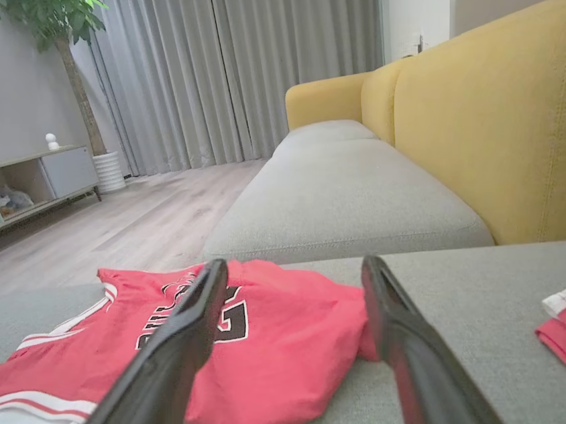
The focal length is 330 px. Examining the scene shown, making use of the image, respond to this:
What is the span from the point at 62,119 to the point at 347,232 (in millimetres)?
3356

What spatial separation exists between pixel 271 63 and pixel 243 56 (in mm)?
289

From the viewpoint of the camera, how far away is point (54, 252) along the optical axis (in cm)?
185.1

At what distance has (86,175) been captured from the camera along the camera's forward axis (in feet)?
9.156

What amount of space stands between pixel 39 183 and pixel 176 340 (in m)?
2.936

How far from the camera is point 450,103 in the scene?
80.9 centimetres

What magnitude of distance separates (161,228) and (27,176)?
1291 millimetres

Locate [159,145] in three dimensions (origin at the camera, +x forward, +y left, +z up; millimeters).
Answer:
(3814, 1373, 743)

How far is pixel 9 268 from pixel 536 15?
2281 mm

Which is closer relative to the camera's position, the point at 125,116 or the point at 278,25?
the point at 278,25

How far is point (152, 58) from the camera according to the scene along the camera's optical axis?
11.633ft

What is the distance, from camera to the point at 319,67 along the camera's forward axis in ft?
11.226

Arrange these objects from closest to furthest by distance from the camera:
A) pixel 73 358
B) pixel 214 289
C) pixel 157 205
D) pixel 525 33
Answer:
pixel 214 289 < pixel 73 358 < pixel 525 33 < pixel 157 205

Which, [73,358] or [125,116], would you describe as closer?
[73,358]

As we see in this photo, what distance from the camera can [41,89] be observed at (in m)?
2.897

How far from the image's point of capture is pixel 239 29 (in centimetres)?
338.5

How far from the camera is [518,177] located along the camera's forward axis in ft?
1.735

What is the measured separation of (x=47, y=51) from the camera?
301.5 cm

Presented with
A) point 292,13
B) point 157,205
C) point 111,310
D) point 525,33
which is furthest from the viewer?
point 292,13

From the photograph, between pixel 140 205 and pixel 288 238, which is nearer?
pixel 288 238

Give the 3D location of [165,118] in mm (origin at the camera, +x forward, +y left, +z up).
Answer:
(3722, 1274, 1005)

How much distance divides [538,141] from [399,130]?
945mm

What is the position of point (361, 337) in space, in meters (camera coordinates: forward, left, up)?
(0.238, -0.058, -0.093)
